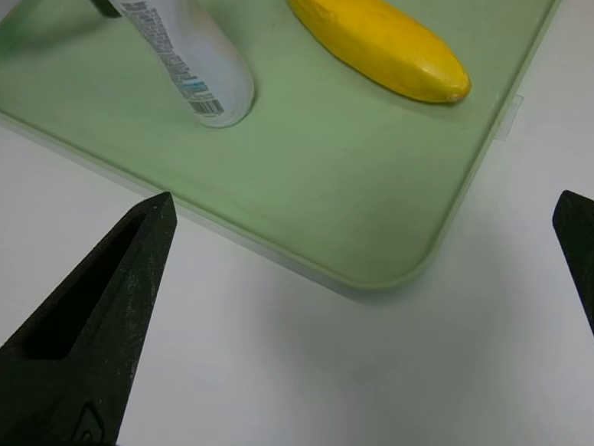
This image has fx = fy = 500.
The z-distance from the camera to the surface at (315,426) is 9.0in.
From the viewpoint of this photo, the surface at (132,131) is 13.0in away.
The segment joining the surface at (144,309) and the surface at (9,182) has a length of 11.7in.
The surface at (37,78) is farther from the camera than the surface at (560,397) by 6.7in.
